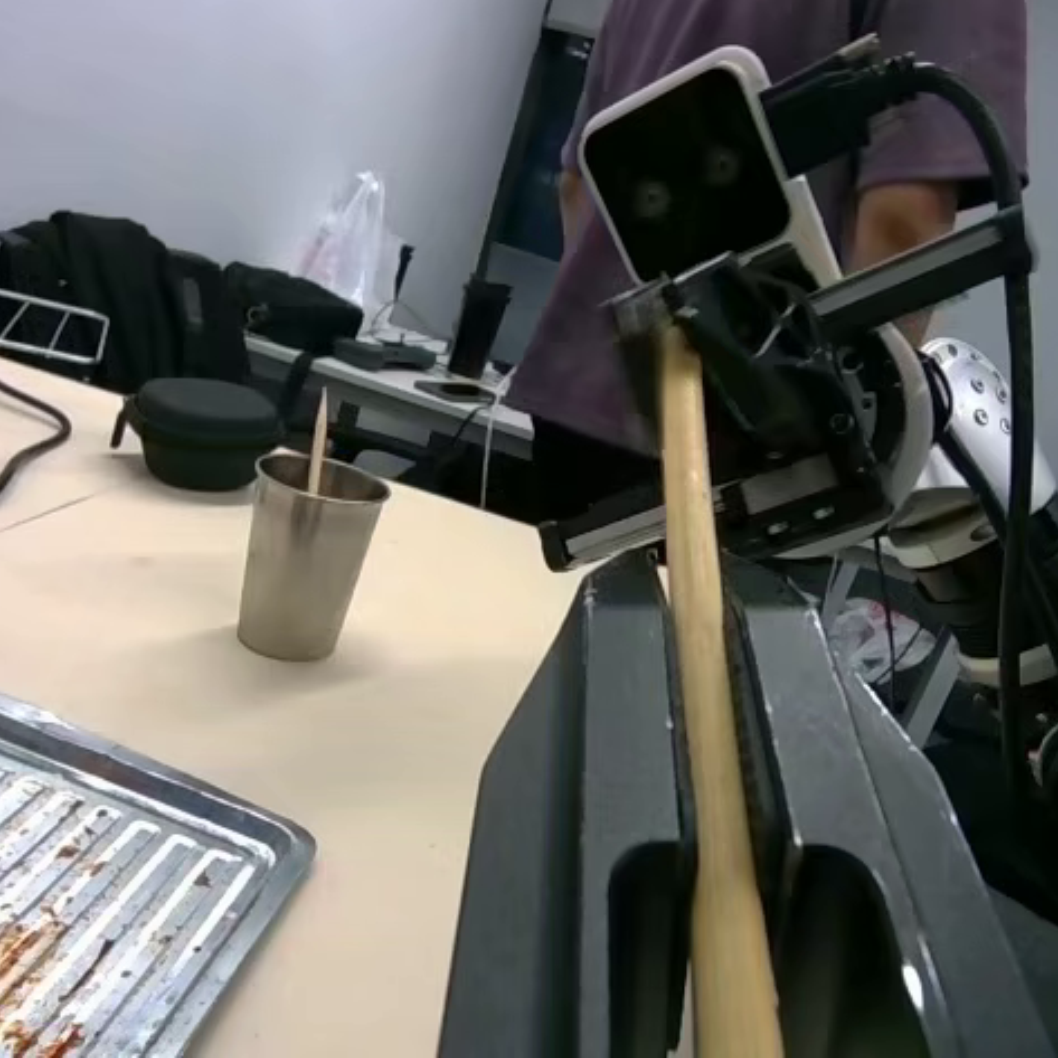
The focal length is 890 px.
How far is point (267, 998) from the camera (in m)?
0.24
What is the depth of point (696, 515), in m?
0.09
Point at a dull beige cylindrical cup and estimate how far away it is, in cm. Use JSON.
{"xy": [307, 537], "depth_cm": 40.7}
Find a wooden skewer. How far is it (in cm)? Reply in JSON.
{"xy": [734, 969], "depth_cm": 5.9}
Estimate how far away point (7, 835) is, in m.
0.26
